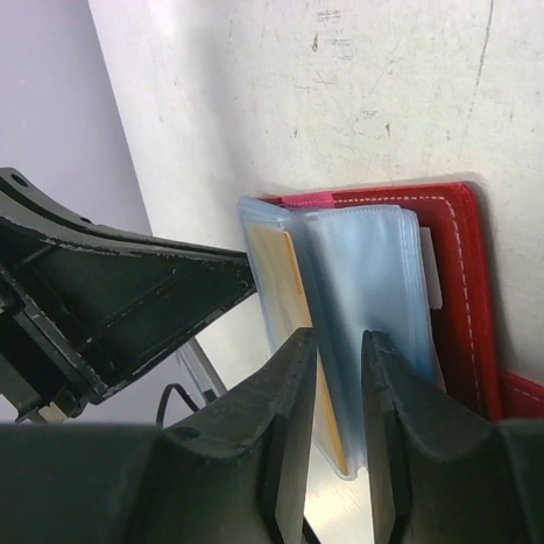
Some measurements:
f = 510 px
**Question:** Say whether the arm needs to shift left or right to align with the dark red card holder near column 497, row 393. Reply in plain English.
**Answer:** From what I can see, right.

